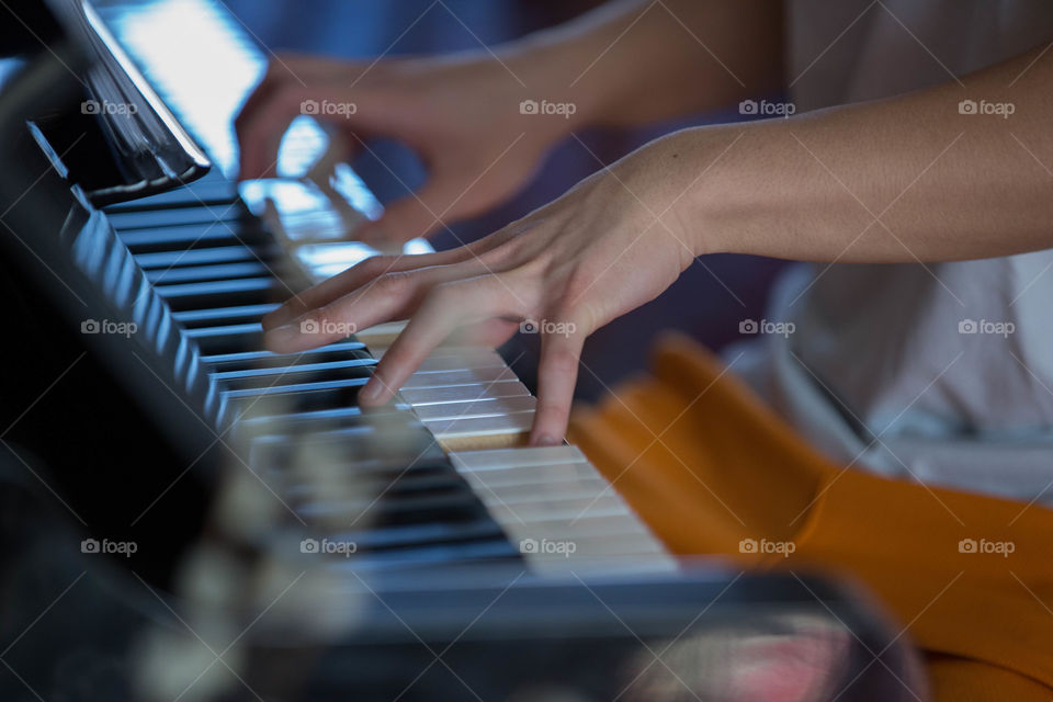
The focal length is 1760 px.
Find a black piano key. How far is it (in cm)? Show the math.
Pixel: (428, 556)
Endpoints: (331, 563), (516, 550)
Size in pixels = √((516 - 331)² + (563 - 550)²) = 185 px
Physical size ≈ 7.5 cm
Depth = focal length × physical size / size in pixels = 1760 × 7.5 / 185 = 71.4 cm
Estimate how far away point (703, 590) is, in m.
0.65
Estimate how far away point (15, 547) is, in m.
0.67
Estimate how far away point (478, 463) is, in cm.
79.2
